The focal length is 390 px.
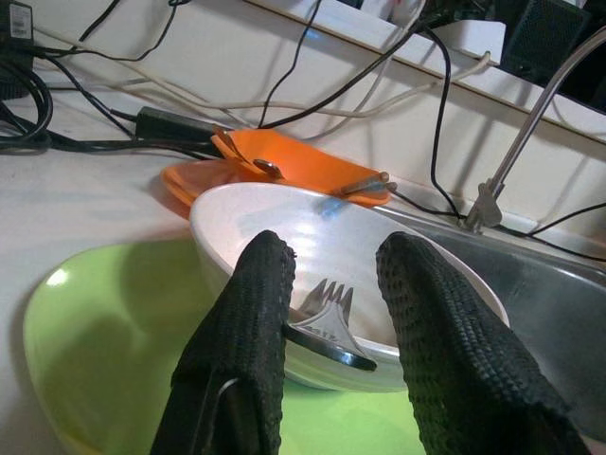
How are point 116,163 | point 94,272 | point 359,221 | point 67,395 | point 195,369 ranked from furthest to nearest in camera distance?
point 116,163
point 359,221
point 94,272
point 67,395
point 195,369

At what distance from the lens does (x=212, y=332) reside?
66mm

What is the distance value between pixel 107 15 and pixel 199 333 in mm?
572

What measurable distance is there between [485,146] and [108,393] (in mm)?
657

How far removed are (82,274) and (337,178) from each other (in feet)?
1.065

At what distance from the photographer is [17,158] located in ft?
1.090

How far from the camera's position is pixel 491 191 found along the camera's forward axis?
610 mm

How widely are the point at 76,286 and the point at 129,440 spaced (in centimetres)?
8.6

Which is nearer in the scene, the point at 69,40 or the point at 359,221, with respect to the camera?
the point at 359,221

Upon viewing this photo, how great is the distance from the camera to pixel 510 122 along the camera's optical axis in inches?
24.78

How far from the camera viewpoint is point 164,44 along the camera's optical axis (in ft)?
1.689

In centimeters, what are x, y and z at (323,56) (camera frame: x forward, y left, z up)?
(54.6, -2.4, 24.9)

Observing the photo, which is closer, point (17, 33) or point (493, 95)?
point (17, 33)

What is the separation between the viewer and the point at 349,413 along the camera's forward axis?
0.187 metres

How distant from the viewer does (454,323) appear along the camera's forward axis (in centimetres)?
6.5

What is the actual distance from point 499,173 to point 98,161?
0.560 meters

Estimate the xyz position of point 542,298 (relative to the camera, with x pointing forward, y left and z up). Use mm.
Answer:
(645, -399, -115)

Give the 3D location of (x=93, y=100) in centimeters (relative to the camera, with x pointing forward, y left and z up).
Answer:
(49.0, 27.5, 16.7)

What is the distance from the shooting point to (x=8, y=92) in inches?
16.74

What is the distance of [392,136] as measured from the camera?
620mm

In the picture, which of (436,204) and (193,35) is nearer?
(193,35)

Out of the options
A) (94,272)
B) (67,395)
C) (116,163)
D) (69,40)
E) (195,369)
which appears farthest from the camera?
(69,40)
